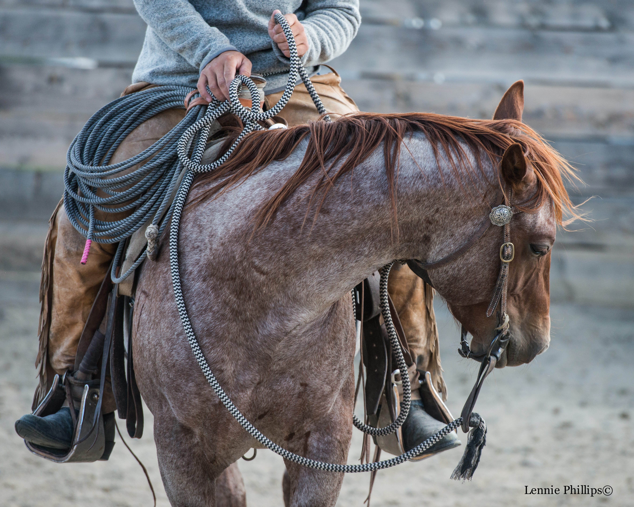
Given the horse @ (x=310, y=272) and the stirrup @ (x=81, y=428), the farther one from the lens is the stirrup.
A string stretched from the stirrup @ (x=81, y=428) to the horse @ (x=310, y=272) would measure 0.84 m.
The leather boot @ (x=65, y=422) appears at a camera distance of 2.23 m.
